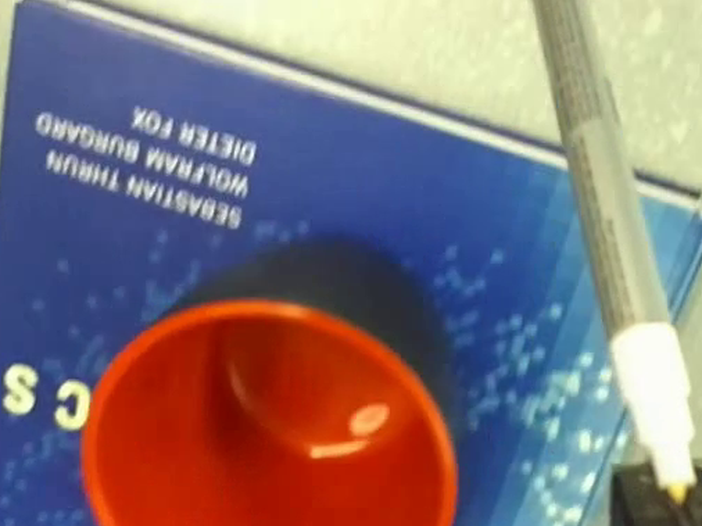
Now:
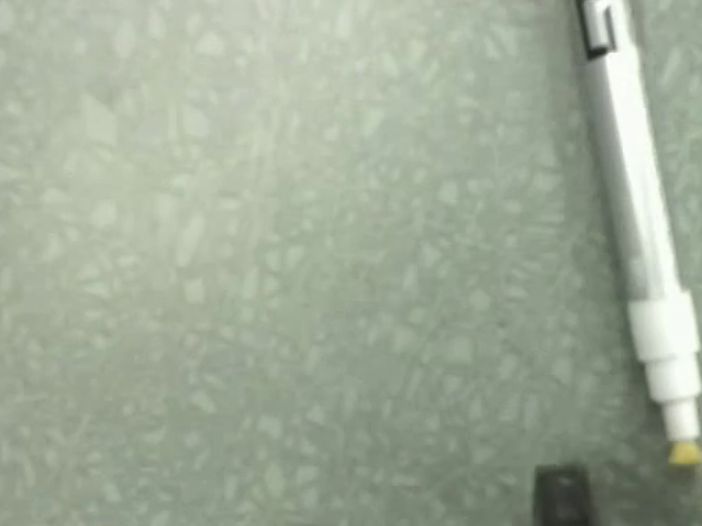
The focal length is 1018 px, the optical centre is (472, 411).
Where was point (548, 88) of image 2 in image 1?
out of view
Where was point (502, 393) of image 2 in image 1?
out of view
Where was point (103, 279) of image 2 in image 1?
out of view
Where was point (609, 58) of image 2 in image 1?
out of view
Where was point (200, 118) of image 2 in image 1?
out of view
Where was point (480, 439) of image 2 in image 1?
out of view
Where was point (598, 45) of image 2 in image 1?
out of view
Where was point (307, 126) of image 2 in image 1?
out of view
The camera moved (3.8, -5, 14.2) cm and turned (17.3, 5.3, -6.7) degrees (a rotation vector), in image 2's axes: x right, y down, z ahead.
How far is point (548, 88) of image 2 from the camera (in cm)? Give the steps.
Same point in image 1: out of view, so can't triangulate
Depth by eye ≈ 17.5 cm
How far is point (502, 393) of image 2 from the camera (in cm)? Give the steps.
Same point in image 1: out of view, so can't triangulate
Depth by eye ≈ 18.3 cm
